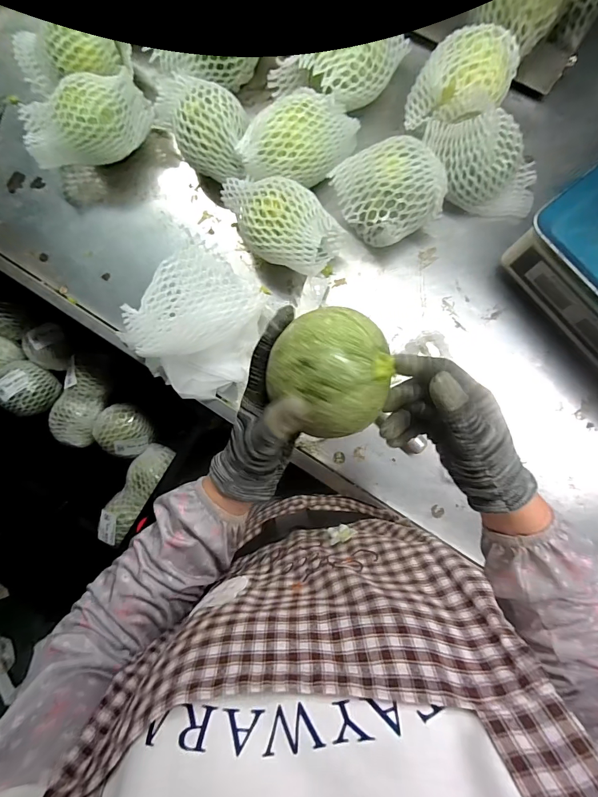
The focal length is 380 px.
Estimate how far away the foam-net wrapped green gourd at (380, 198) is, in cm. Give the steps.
Opposite edges: (340, 215), (442, 164)
Actual span ≈ 15.4 cm
Span in pixels = √((442 − 340)² + (215 − 164)²) = 114 px
Depth = focal length × actual span ÷ span in pixels = 380 × 15.4 ÷ 114 = 51.3 cm
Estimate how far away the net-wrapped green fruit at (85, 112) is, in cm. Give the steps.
Opposite edges: (18, 116), (153, 116)
Actual span ≈ 20.2 cm
Span in pixels = 153 − 18 = 135 px
Depth = focal length × actual span ÷ span in pixels = 380 × 20.2 ÷ 135 = 56.9 cm
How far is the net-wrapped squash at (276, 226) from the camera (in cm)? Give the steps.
Opposite edges: (227, 178), (321, 272)
Actual span ≈ 18.5 cm
Span in pixels = √((321 − 227)² + (272 − 178)²) = 133 px
Depth = focal length × actual span ÷ span in pixels = 380 × 18.5 ÷ 133 = 52.9 cm
